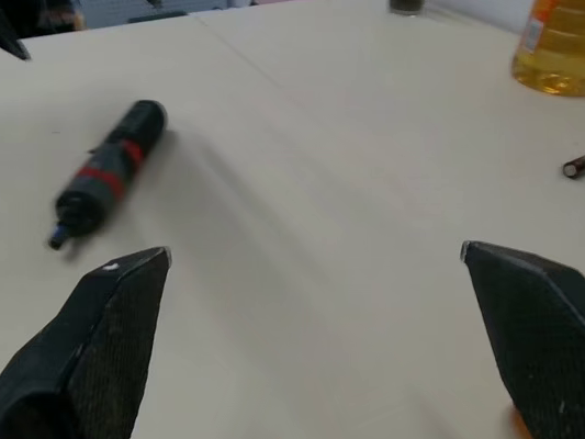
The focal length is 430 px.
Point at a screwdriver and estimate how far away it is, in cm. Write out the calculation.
Position in the image: (100, 183)
Edges: (87, 161), (126, 191)
Size in pixels = √((126 − 87)² + (191 − 161)²) = 49 px
True size ≈ 3.5 cm
Depth = focal length × true size / size in pixels = 430 × 3.5 / 49 = 30.7 cm
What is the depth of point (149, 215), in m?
0.31
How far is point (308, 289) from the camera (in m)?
0.26
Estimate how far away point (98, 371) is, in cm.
6.3
